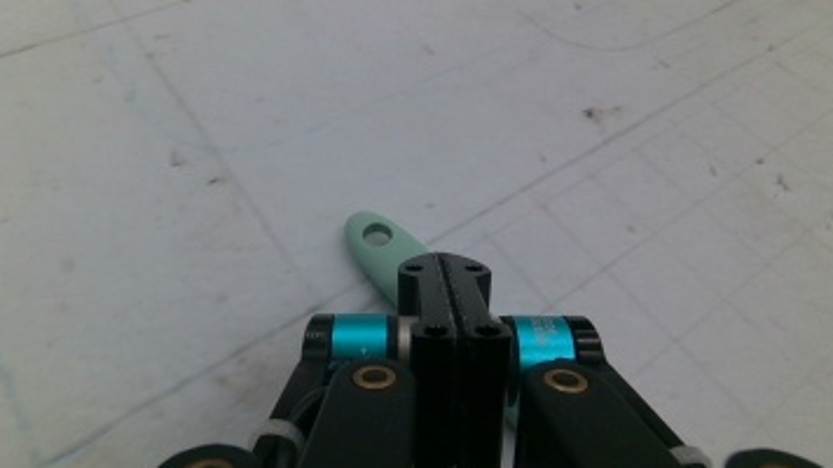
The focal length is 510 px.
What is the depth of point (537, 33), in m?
0.179
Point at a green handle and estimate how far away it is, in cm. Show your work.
Location: (382, 244)
Edge pixels: (365, 269), (403, 231)
Size in pixels = sqrt((403 - 365)**2 + (269 - 231)**2) = 54 px
Physical size ~ 1.2 cm
Depth = focal length * physical size / size in pixels = 510 * 1.2 / 54 = 11.3 cm
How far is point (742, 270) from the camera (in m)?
0.133
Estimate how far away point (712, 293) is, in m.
0.128
